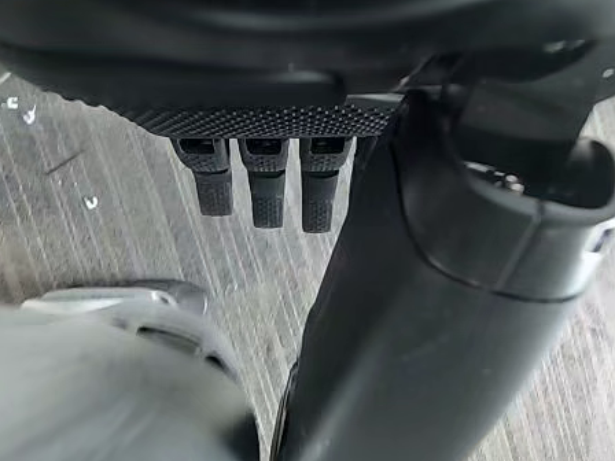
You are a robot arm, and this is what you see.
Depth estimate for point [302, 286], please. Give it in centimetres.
Its depth is about 60.6 cm.
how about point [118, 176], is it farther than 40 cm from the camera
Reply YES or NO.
YES.
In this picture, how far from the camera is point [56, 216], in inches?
20.7 in from the camera.
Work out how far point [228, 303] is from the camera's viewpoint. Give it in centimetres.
58.2 cm or so.
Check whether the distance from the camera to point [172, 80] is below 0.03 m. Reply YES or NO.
NO.
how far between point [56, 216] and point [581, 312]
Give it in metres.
Approximately 0.816 m.
